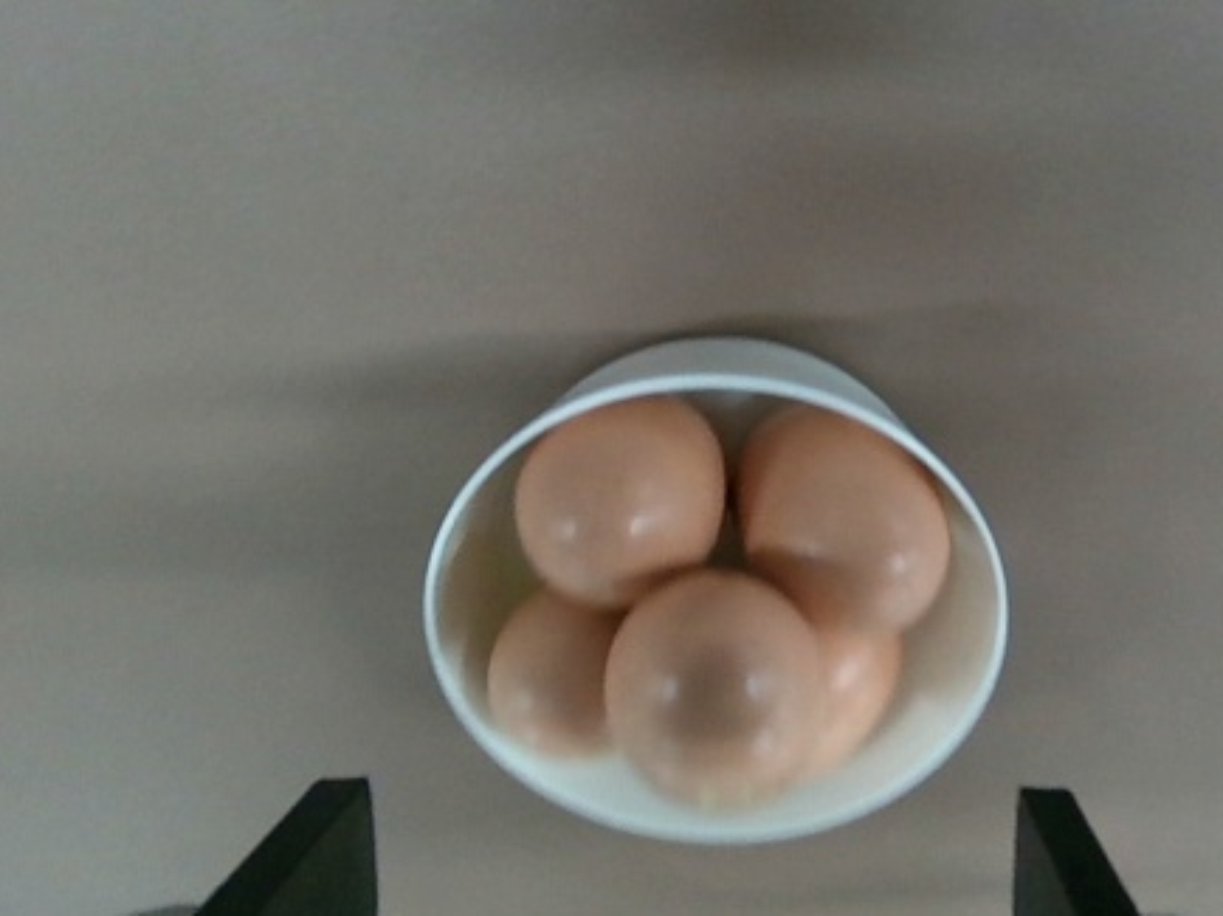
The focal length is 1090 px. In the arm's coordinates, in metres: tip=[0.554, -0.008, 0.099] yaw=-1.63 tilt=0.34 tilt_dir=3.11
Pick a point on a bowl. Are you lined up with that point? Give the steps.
Bowl: pixel (734, 379)
Where the gripper would land: (713, 632)
Gap right in the picture: about 0.005 m
Gap up in the picture: about 0.038 m
Picture right, in the arm's axes = (cos(yaw), sin(yaw)) = (cos(-1.63), sin(-1.63)) = (-0.059, -0.998)
Picture up, in the arm's axes = (-sin(yaw), cos(yaw)) = (0.998, -0.059)
Move = gap right * picture right + gap up * picture up = 0.005 * (-0.059, -0.998) + 0.038 * (0.998, -0.059) = (0.038, -0.007) m
Target = tip + move = (0.554, -0.008) + (0.038, -0.007) = (0.592, -0.015) m
Length of the move = sqrt(0.038^2 + (-0.007)^2) = 0.039 m
Lined up (within 0.02 m)? 0.039 >= 0.02, so no
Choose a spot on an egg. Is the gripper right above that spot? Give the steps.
Egg: pixel (621, 486)
Where the gripper would land: (713, 632)
Gap right in the picture: about -0.017 m
Gap up in the picture: about 0.022 m
Picture right, in the arm's axes = (cos(yaw), sin(yaw)) = (cos(-1.63), sin(-1.63)) = (-0.059, -0.998)
Picture up, in the arm's axes = (-sin(yaw), cos(yaw)) = (0.998, -0.059)
Move = gap right * picture right + gap up * picture up = -0.017 * (-0.059, -0.998) + 0.022 * (0.998, -0.059) = (0.023, 0.016) m
Target = tip + move = (0.554, -0.008) + (0.023, 0.016) = (0.577, 0.008) m
Length of the move = sqrt(0.023^2 + 0.016^2) = 0.028 m
Lined up (within 0.02 m)? 0.028 >= 0.02, so no
